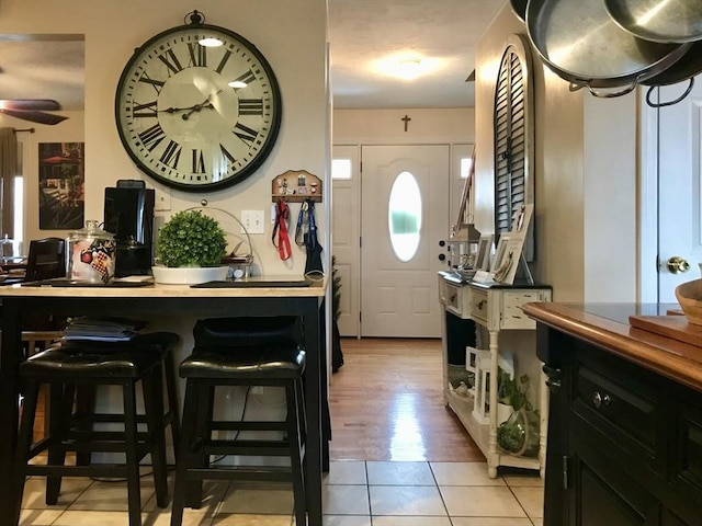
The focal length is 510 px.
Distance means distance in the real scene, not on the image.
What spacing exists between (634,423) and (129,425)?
152 centimetres

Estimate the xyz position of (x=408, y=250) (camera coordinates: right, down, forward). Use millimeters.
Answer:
(647, -142, 5758)

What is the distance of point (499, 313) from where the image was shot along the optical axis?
232 centimetres

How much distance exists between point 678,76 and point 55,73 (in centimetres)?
491

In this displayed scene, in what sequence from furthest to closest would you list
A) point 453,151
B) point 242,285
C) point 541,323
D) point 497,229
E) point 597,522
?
point 453,151 → point 497,229 → point 242,285 → point 541,323 → point 597,522

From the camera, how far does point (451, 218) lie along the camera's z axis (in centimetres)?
571

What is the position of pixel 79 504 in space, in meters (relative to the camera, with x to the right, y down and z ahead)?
(-1.10, 0.98, 2.07)

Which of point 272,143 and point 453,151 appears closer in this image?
point 272,143

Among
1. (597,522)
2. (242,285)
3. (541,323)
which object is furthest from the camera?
(242,285)

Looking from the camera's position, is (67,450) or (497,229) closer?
(67,450)

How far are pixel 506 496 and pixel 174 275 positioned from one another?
1.63 m

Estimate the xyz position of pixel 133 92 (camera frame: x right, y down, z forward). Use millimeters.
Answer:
(-983, -770, 2312)

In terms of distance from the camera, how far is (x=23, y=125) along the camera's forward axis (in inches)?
223

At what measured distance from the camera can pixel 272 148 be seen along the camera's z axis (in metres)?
2.33

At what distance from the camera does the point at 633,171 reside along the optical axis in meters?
2.05

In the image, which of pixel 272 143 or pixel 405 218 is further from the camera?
pixel 405 218

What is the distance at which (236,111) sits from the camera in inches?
91.0

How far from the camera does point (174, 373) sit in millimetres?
2301

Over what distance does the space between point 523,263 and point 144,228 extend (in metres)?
1.76

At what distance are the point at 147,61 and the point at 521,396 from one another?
2375mm

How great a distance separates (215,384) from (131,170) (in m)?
1.17

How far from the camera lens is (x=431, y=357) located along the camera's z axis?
4816mm

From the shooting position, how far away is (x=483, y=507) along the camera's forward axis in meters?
2.06
